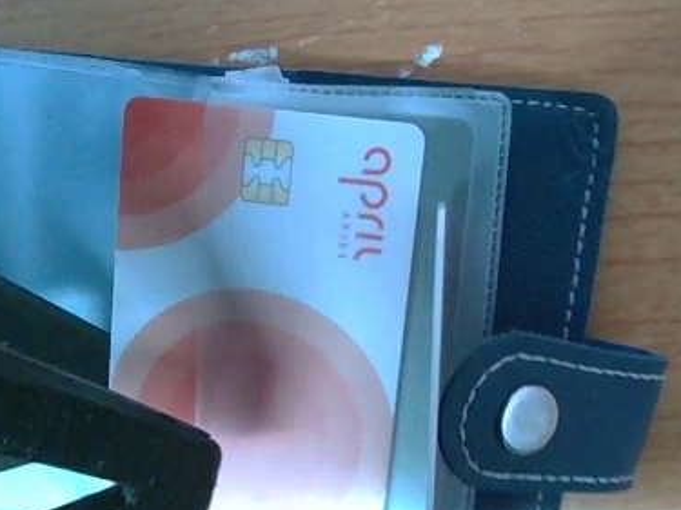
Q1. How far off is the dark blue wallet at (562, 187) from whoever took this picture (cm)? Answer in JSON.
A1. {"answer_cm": 11.8}

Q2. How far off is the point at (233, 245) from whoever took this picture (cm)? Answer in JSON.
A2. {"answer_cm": 12.9}

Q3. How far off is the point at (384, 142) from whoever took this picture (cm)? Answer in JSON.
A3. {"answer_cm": 12.0}

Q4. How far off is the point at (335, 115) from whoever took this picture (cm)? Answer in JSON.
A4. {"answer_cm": 12.2}

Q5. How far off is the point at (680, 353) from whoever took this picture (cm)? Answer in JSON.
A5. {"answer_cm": 11.5}

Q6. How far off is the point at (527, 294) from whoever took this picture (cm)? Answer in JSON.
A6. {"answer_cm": 11.9}

